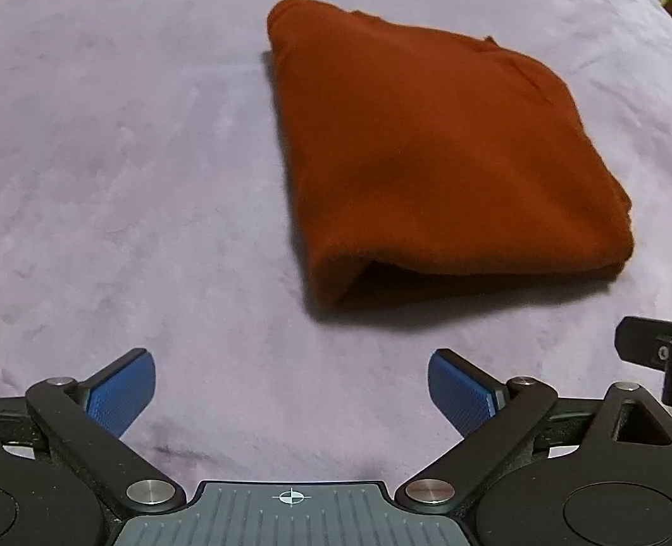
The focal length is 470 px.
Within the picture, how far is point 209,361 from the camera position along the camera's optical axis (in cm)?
22.8

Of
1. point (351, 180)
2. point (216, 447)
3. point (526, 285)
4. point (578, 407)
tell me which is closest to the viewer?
point (578, 407)

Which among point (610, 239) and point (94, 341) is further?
point (610, 239)

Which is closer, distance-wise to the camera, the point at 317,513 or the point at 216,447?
the point at 317,513

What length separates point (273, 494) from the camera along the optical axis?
6.4 centimetres

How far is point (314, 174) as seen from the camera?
0.810ft

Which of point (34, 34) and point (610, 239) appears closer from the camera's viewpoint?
point (610, 239)

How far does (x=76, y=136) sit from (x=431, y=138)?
0.794ft

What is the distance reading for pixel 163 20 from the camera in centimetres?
37.3

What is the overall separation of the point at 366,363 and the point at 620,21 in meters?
0.620

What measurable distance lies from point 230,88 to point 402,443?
272 mm

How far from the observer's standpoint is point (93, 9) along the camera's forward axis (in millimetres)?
376

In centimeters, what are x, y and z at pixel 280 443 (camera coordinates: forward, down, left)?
(21.2, 8.1, 2.5)

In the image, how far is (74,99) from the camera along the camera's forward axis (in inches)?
12.21

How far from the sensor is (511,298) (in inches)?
10.47

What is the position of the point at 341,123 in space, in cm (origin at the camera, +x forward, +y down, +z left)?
(25.3, -8.3, -0.4)

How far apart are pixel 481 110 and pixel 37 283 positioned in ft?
0.942

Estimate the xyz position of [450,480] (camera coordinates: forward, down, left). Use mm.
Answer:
(69, 33, -19)

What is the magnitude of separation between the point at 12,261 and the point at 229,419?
0.534ft

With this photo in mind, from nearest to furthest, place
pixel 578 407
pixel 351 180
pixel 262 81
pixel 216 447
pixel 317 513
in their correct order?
pixel 317 513 → pixel 578 407 → pixel 216 447 → pixel 351 180 → pixel 262 81

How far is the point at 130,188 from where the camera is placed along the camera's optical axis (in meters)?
0.275

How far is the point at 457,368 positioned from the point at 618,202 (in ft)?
0.687

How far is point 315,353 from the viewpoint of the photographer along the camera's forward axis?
0.238 m
